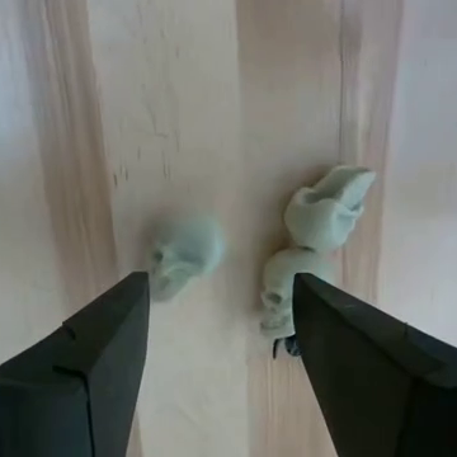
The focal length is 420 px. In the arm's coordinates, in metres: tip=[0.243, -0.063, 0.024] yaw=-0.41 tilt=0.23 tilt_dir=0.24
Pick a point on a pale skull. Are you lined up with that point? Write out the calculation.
Pale skull: at (183, 258)
Going straight down, the gripper lands at: (208, 267)
Offset right in the picture ≈ -0.009 m
Offset up in the picture ≈ 0.004 m
Picture right, in the arm's axes = (cos(yaw), sin(yaw)) = (cos(-0.41), sin(-0.41)) = (0.917, -0.399)
Picture up, in the arm's axes = (-sin(yaw), cos(yaw)) = (0.399, 0.917)
Move = offset right * picture right + offset up * picture up = -0.009 * (0.917, -0.399) + 0.004 * (0.399, 0.917) = (-0.007, 0.007) m
New position = tip + move = (0.243, -0.063) + (-0.007, 0.007) = (0.236, -0.056) m
Length of the move = sqrt((-0.007)^2 + 0.007^2) = 0.010 m
Lined up (within 0.02 m)? 0.010 < 0.02, so yes
